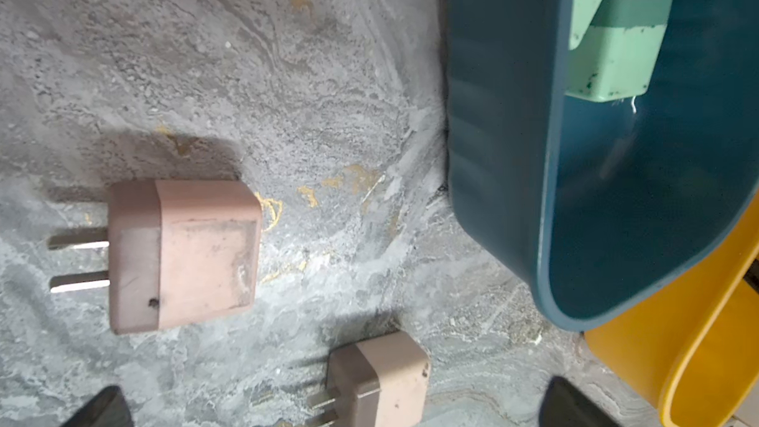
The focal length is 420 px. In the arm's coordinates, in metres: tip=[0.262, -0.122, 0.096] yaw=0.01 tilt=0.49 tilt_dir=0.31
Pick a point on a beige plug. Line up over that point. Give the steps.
Beige plug: pixel (371, 403)
Spot straight below the gripper: (259, 267)
Error right in the picture ≈ 0.046 m
Error up in the picture ≈ -0.079 m
Picture right, in the arm's axes = (cos(yaw), sin(yaw)) = (cos(0.01), sin(0.01)) = (1.000, 0.010)
Picture up, in the arm's axes = (-sin(yaw), cos(yaw)) = (-0.010, 1.000)
Move = error right · picture right + error up · picture up = 0.046 · (1.000, 0.010) + (-0.079) · (-0.010, 1.000) = (0.047, -0.079) m
New position = tip + move = (0.262, -0.122) + (0.047, -0.079) = (0.309, -0.201) m
Distance to move = √(0.047² + (-0.079)²) = 0.092 m
Lined up to begin with (within 0.02 m)? 0.092 ≥ 0.02, so no
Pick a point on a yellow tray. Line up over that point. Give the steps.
Yellow tray: pixel (690, 345)
Spot straight below the gripper: (259, 267)
Error right in the picture ≈ 0.227 m
Error up in the picture ≈ -0.090 m
Picture right, in the arm's axes = (cos(yaw), sin(yaw)) = (cos(0.01), sin(0.01)) = (1.000, 0.010)
Picture up, in the arm's axes = (-sin(yaw), cos(yaw)) = (-0.010, 1.000)
Move = error right · picture right + error up · picture up = 0.227 · (1.000, 0.010) + (-0.090) · (-0.010, 1.000) = (0.228, -0.088) m
New position = tip + move = (0.262, -0.122) + (0.228, -0.088) = (0.490, -0.210) m
Distance to move = √(0.228² + (-0.088)²) = 0.244 m
Lined up to begin with (within 0.02 m)? 0.244 ≥ 0.02, so no
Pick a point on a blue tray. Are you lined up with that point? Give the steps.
Blue tray: pixel (600, 195)
Spot straight below the gripper: (259, 267)
Error right in the picture ≈ 0.198 m
Error up in the picture ≈ -0.017 m (as if seen from straight overhead; perspective puts the point's pixel above the landing spot)
Picture right, in the arm's axes = (cos(yaw), sin(yaw)) = (cos(0.01), sin(0.01)) = (1.000, 0.010)
Picture up, in the arm's axes = (-sin(yaw), cos(yaw)) = (-0.010, 1.000)
Move = error right · picture right + error up · picture up = 0.198 · (1.000, 0.010) + (-0.017) · (-0.010, 1.000) = (0.198, -0.015) m
New position = tip + move = (0.262, -0.122) + (0.198, -0.015) = (0.460, -0.137) m
Distance to move = √(0.198² + (-0.015)²) = 0.199 m
Lined up (within 0.02 m)? 0.199 ≥ 0.02, so no
